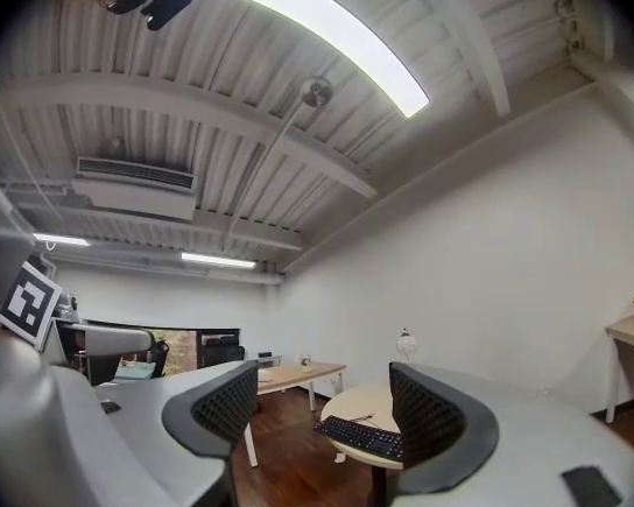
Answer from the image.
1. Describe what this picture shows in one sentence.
A wide-angle view of an office-like room with white walls, a ribbed white ceiling with bright lights, a dark wooden floor, light wood tables, and grey and black gripper parts in the foreground.
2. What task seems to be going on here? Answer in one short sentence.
No clear task is visible; the camera is just looking across a room with tables and up at its ceiling.
3. I'm trying to figure out if the keyboard @ [360, 435] or pixel [455, 164] is closer to the camera. Which? Answer in a sentence.
The keyboard @ [360, 435] is closest.
4. Does the camera see pixel [345, 345] at a greater distance than pixel [453, 366]? (yes/no)
Yes
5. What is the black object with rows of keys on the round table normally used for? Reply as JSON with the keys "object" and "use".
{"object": "keyboard", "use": "typing text and commands into a computer"}
